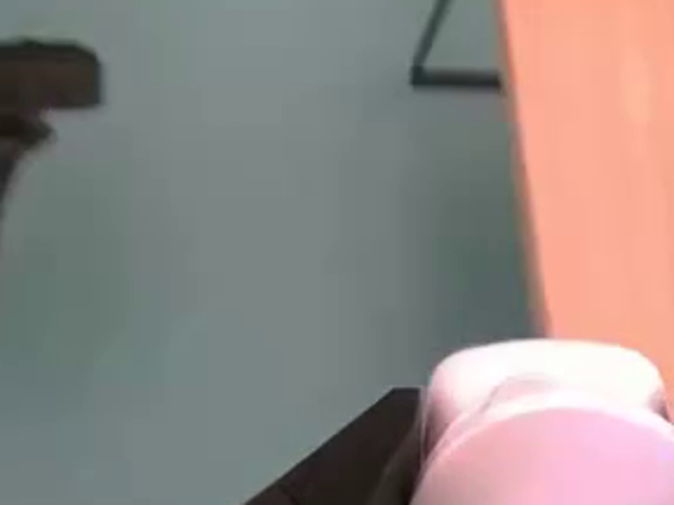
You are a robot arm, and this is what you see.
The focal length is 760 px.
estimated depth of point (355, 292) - 15.5 inches
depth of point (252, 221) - 15.7 inches
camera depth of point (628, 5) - 11.2 inches
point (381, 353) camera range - 15.2 inches
